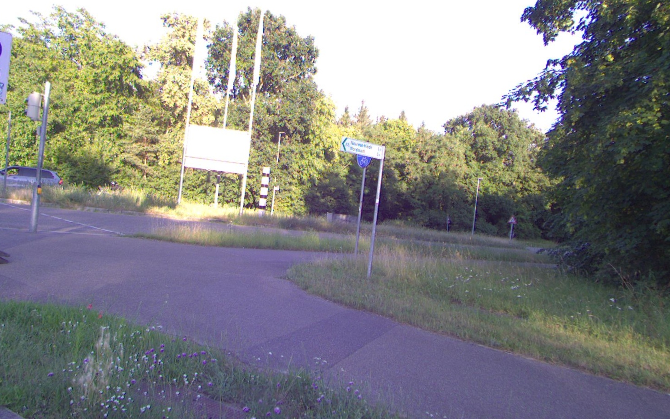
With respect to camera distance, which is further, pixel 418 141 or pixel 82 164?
pixel 418 141

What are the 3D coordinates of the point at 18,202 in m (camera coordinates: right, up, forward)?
(-12.68, 0.28, 17.27)

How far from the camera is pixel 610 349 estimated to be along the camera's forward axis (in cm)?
588

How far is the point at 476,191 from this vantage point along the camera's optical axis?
68502 millimetres

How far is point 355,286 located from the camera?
8033 millimetres

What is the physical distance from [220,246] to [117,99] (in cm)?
4258

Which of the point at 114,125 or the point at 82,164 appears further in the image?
the point at 114,125

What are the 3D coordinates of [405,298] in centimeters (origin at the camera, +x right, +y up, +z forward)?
(114, -140, 751)

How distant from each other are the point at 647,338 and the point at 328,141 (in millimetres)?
49046

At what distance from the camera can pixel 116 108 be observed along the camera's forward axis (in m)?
46.0

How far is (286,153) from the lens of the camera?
4780cm

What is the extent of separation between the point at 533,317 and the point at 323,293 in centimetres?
327

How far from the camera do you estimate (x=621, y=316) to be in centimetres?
800

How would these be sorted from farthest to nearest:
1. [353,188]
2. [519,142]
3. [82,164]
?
1. [519,142]
2. [353,188]
3. [82,164]

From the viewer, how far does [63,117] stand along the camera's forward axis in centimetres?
3978

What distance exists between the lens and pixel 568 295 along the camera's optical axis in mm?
9371

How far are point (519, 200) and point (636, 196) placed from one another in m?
70.0

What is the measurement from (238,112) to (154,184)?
35.2 ft

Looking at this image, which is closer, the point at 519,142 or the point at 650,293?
the point at 650,293

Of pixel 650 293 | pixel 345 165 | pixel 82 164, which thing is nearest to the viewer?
pixel 650 293

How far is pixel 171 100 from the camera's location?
42.6 meters

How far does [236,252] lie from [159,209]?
1111 centimetres

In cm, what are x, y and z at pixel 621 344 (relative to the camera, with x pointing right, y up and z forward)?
(369, -168, 619)
